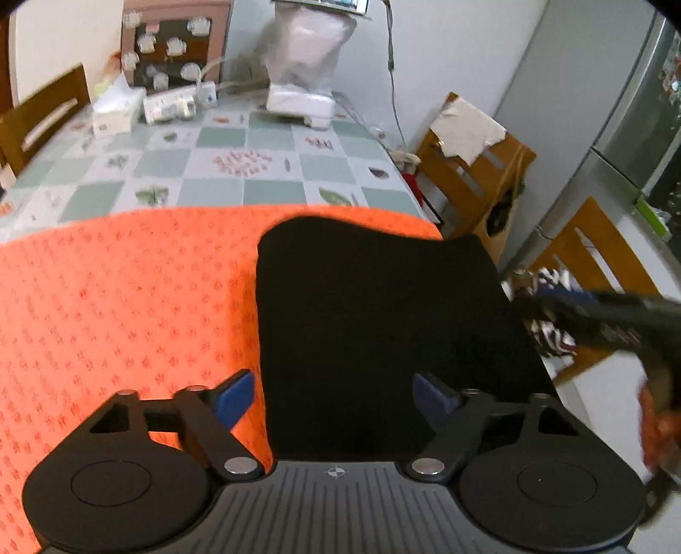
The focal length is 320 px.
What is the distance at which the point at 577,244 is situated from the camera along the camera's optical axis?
0.72 meters

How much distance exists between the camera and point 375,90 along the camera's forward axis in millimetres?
941

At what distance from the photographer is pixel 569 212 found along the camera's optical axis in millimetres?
839

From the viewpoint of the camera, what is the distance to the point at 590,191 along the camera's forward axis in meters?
0.80

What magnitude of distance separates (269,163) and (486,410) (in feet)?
1.73

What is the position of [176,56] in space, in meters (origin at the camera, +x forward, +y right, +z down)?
(0.531, -0.380, -0.572)

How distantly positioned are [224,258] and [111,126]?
462 millimetres

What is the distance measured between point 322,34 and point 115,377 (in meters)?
0.66

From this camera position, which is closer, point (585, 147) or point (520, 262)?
point (585, 147)

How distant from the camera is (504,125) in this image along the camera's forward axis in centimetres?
103.7

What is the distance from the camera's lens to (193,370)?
0.26 meters

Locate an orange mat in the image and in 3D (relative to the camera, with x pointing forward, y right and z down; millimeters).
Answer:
[128, 307], at (280, -213, 12)

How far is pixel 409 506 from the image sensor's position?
47 millimetres

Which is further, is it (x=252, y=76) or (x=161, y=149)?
(x=252, y=76)

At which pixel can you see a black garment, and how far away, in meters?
(375, 324), 0.266 meters

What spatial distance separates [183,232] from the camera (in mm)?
356

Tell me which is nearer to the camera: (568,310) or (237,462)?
(237,462)

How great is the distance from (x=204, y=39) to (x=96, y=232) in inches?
22.10

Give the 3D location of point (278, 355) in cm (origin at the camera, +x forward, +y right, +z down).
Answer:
(23.3, -4.2, 4.4)
